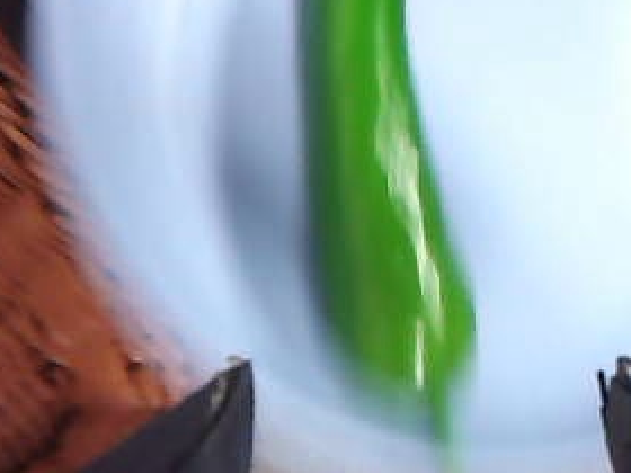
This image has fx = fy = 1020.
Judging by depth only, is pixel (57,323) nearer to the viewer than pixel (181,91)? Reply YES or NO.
NO.
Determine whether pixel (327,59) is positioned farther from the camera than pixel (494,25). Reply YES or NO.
NO.
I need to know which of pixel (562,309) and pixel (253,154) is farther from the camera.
Pixel (562,309).
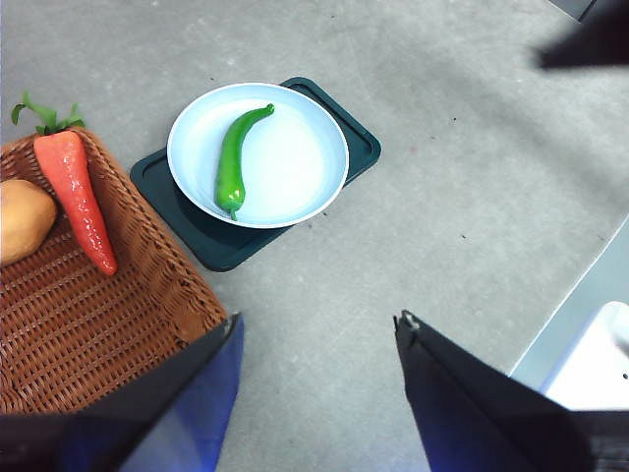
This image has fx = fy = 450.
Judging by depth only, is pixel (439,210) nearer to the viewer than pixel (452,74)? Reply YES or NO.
YES.
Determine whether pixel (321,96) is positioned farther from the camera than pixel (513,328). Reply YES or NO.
YES.
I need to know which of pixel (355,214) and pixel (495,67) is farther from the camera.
Pixel (495,67).
